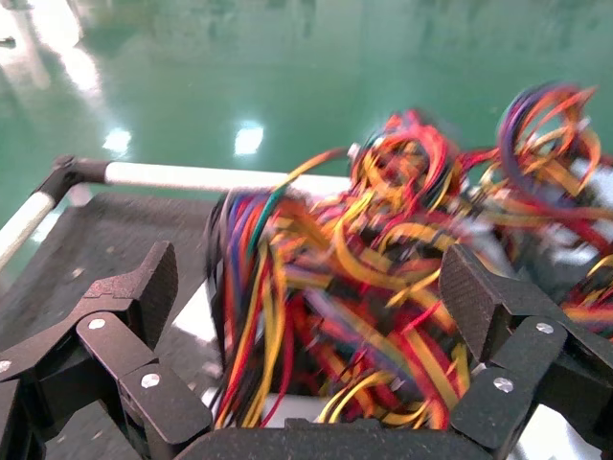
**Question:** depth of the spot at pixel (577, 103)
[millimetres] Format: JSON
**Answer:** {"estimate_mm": 304}

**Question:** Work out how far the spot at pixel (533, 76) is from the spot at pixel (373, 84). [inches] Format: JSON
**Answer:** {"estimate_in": 33.6}

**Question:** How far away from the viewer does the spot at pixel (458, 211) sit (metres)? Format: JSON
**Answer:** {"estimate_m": 0.337}

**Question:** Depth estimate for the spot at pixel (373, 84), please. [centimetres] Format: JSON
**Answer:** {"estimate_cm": 227.5}

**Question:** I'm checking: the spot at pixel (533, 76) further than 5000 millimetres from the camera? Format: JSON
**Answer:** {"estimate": false}

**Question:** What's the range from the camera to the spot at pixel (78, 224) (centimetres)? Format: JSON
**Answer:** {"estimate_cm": 54.7}

